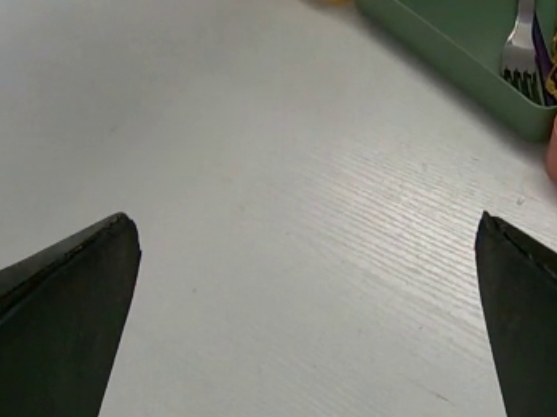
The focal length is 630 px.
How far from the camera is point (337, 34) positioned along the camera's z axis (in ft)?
1.496

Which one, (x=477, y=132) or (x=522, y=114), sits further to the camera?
(x=477, y=132)

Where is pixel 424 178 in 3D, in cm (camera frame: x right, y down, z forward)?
(9.6, -2.0, 40.7)

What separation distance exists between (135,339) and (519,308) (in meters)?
0.350

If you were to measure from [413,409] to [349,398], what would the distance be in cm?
3.8

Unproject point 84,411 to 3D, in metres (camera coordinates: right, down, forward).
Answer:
(-0.036, 0.038, 0.125)

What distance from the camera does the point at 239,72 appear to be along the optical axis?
46.9 centimetres

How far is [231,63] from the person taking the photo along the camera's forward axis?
47.4 centimetres

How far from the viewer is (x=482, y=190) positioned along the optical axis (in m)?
0.394

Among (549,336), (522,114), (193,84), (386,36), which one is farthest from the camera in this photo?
(193,84)

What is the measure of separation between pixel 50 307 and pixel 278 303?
12.09 inches

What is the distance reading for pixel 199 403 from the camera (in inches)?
15.98

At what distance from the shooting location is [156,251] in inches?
17.52

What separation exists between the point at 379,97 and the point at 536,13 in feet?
0.410

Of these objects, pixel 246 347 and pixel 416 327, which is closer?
pixel 416 327

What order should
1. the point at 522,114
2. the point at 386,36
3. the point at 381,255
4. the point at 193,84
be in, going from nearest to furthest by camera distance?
the point at 522,114
the point at 381,255
the point at 386,36
the point at 193,84

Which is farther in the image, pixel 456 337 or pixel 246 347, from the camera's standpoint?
pixel 246 347

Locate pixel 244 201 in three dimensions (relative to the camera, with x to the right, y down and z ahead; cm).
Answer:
(-2.2, -0.6, 43.7)

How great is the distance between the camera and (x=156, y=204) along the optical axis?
455 millimetres

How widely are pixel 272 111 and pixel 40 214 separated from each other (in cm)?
18.7

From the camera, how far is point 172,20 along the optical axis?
500mm

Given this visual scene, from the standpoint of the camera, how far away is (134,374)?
1.388ft

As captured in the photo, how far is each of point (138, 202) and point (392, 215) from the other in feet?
0.595
